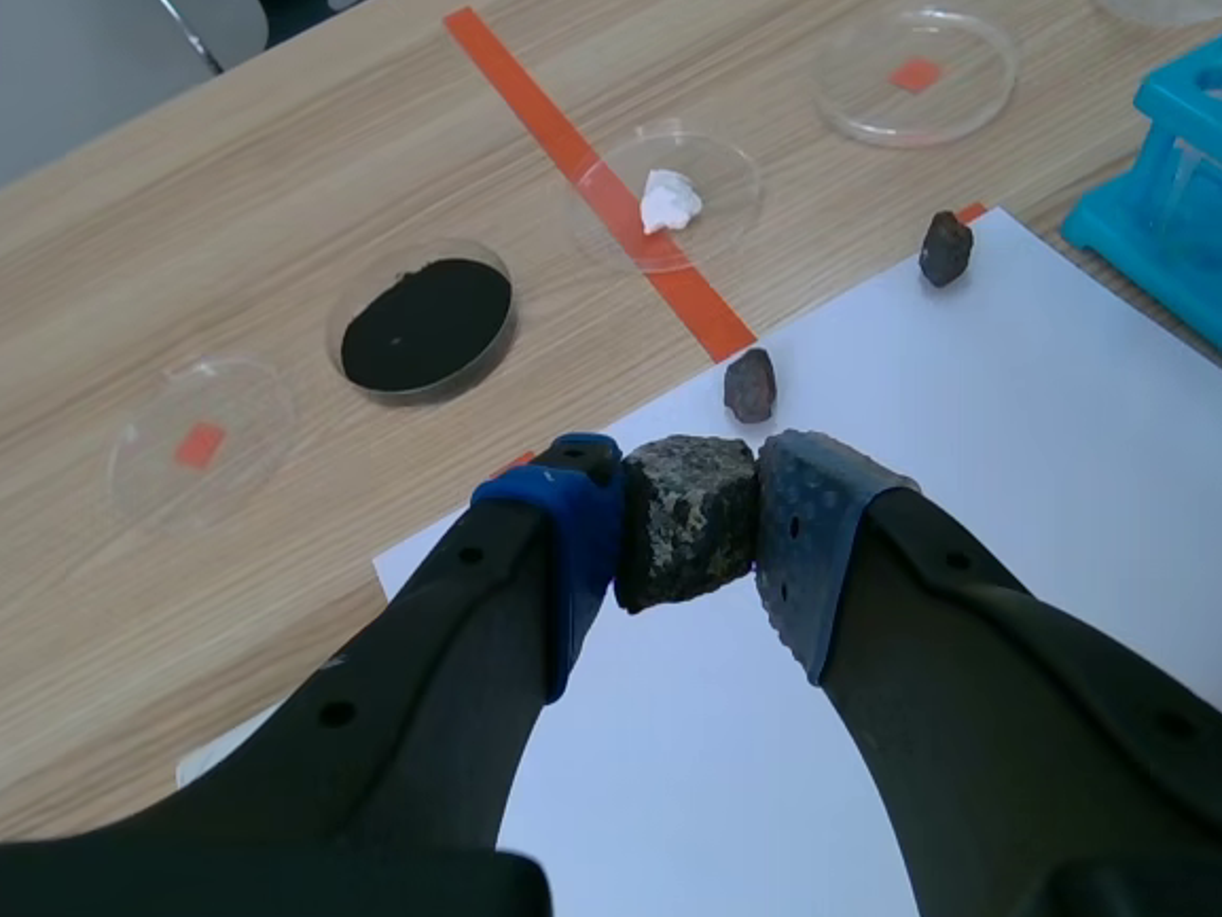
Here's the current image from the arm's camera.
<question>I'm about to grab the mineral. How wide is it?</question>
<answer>0.9 inches</answer>
